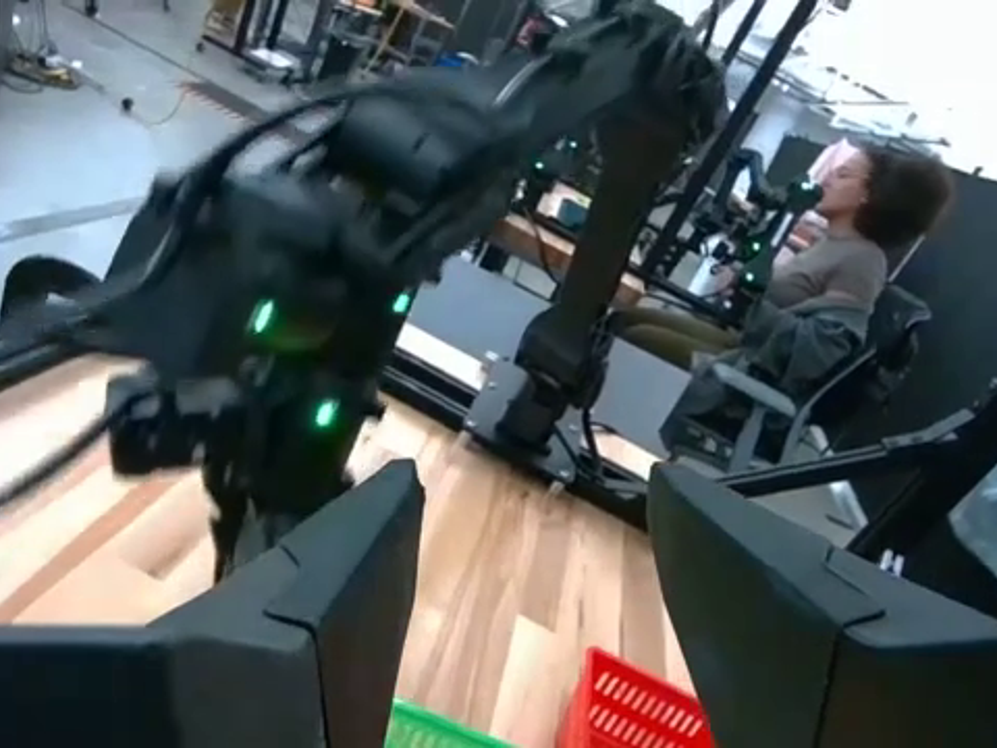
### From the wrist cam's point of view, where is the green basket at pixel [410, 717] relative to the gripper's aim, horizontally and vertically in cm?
4.8 cm to the left; 22.5 cm down

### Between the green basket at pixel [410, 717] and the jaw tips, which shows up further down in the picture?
the green basket at pixel [410, 717]

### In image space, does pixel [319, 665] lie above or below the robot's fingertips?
below

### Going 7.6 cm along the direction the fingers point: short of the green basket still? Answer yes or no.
yes

